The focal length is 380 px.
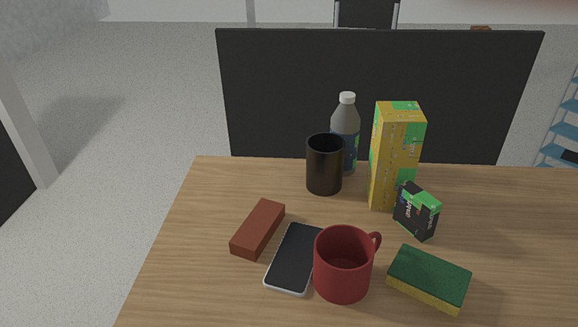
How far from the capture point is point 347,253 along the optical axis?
2.052 ft

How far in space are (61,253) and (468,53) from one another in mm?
1960

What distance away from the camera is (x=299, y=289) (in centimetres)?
58.4

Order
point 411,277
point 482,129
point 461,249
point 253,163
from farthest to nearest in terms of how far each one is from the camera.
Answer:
1. point 482,129
2. point 253,163
3. point 461,249
4. point 411,277

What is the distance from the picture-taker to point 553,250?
64.7 cm

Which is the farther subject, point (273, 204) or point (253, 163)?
point (253, 163)

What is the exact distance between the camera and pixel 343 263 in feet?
2.057

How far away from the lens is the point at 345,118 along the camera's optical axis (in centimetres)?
74.2

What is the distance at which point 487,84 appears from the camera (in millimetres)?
1077

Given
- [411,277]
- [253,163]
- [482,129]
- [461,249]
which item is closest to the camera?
[411,277]

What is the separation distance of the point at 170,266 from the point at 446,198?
533 millimetres

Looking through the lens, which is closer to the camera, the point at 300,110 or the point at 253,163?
the point at 253,163

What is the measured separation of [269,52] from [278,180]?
0.436 metres

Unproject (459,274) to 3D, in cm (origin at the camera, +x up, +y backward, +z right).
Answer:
(-16.7, -57.6, 25.7)

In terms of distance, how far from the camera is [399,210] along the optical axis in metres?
0.687

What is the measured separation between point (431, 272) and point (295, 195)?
0.297 meters

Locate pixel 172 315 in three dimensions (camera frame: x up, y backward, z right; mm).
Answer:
(-224, -561, -171)

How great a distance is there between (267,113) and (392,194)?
58.9cm

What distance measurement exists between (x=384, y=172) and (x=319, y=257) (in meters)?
0.219

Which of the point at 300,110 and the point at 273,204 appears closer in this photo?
the point at 273,204

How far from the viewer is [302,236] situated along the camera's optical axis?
2.202 feet

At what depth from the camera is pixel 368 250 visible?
22.89 inches

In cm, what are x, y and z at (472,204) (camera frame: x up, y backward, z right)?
(-7.9, -74.3, 35.6)
